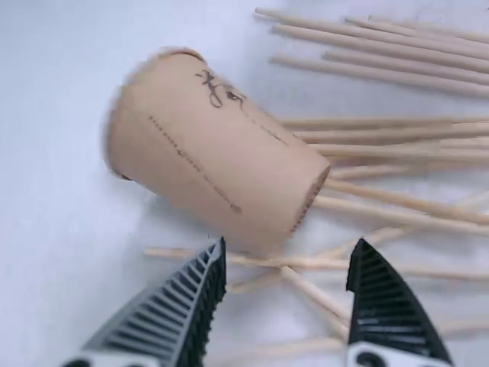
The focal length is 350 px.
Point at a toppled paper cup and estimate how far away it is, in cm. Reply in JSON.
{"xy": [215, 172], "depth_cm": 12.1}
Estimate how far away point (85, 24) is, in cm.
24.9
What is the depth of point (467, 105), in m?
0.168
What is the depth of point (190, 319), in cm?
9.2
